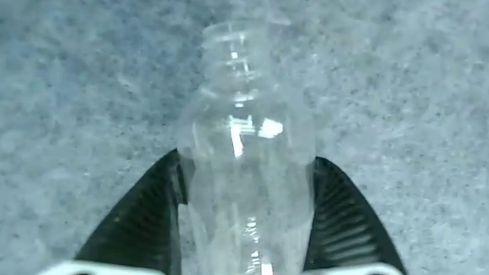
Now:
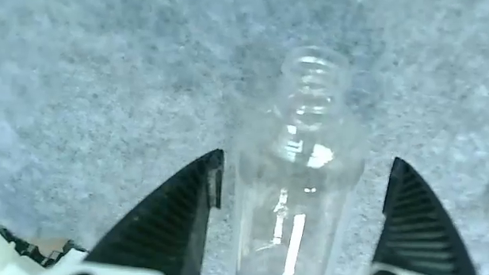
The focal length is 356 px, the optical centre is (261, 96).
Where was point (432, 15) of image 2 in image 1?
[461, 72]
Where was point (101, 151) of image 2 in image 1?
hidden
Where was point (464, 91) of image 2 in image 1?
out of view
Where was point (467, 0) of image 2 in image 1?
[486, 57]
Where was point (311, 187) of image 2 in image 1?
hidden
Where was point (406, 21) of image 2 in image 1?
[443, 79]
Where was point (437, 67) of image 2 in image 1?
[471, 114]
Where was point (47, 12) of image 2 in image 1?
[111, 111]
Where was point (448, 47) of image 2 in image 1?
[477, 96]
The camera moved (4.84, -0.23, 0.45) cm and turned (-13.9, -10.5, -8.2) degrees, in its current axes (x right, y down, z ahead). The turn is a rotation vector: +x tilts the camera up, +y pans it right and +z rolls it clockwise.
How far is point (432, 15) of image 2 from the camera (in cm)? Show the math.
Match in image 1: (461, 72)
Lens distortion: small
Without the rotation = (461, 72) rotated by (13.9, 10.5, 8.2) degrees = (577, 12)
Parallax in x = 577 - 432 = 145 px
Pixels from centre = 577 - 261 = 316 px
Depth = (focal length * move right - pixels from centre * move ahead) / parallax = (356 * 4.84 - 316 * 0.45) / 145 = (1723.04 - 142.2) / 145 = 1580.84 / 145 = 10.9 cm
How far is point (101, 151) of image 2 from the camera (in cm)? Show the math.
Match in image 1: hidden, so can't triangulate
Depth: about 15.8 cm
